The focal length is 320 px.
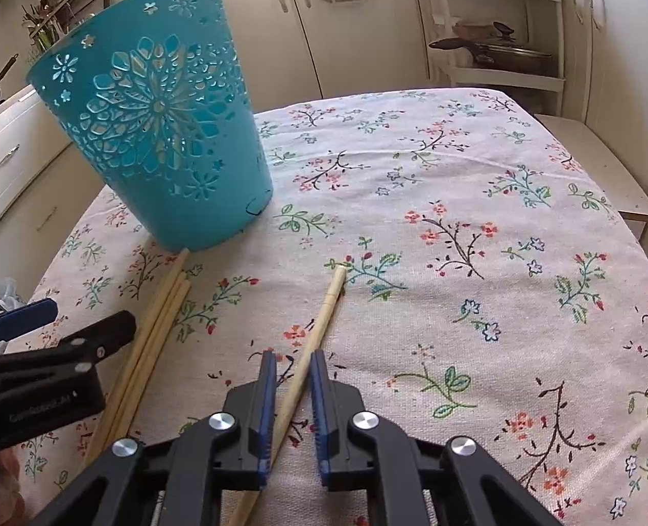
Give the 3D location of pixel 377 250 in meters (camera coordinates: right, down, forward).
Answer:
(0.028, -0.007, 0.163)

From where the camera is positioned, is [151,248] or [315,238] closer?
[315,238]

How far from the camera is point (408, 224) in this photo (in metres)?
0.171

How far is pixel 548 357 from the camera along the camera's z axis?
10.2 centimetres

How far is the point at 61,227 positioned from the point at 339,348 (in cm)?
141.5

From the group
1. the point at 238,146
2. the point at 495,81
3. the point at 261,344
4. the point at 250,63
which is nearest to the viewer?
the point at 261,344

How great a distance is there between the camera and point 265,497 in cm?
9.0

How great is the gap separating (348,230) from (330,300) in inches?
1.99

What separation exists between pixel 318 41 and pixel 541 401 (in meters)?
1.033

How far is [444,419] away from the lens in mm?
99

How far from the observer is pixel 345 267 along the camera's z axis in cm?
15.9

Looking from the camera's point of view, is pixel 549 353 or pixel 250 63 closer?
pixel 549 353

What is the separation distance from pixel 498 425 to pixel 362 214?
0.135 m

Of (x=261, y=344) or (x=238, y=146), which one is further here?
(x=238, y=146)

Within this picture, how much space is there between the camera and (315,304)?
14.8cm

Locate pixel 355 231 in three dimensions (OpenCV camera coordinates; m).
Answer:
(0.018, -0.018, 0.176)

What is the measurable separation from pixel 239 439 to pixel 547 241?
0.172 meters

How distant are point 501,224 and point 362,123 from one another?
0.167 metres

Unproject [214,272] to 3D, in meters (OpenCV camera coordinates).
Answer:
(-0.064, 0.005, 0.178)

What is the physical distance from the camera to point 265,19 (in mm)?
747

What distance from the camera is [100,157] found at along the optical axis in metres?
0.130

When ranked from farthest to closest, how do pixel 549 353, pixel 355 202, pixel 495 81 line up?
pixel 495 81 → pixel 355 202 → pixel 549 353

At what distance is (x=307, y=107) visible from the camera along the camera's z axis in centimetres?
31.9
